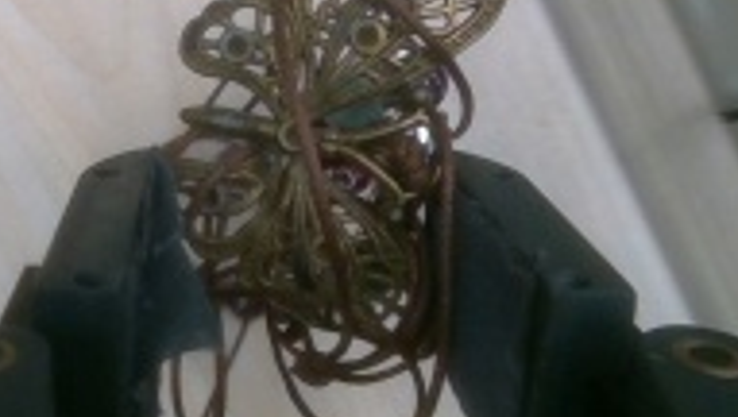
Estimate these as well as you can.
the depth at the point at (171, 287)? [m] Answer: 0.100 metres
Guess how far the bronze filigree butterfly pendant @ (334, 83) is from the lens. [m] Answer: 0.099 metres
How far off is the point at (210, 1) from the point at (171, 287)? [m] Answer: 0.073 metres
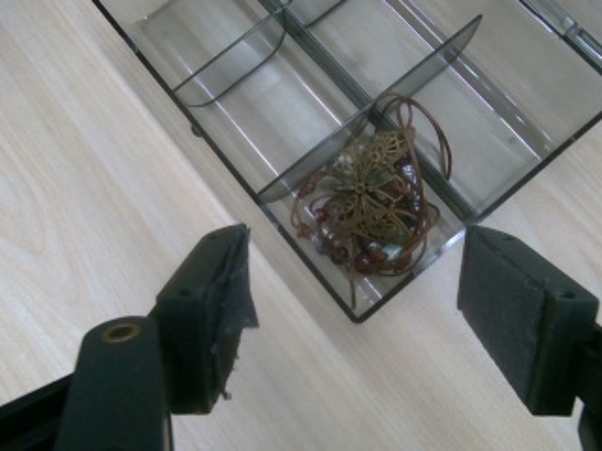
the depth at the point at (217, 153)? [m] Answer: 0.193 metres
Guess how far the point at (292, 139) is from the lens. [m] Answer: 0.192 metres
How far off is the point at (217, 153) from the point at (416, 365)? [m] Answer: 0.130 metres
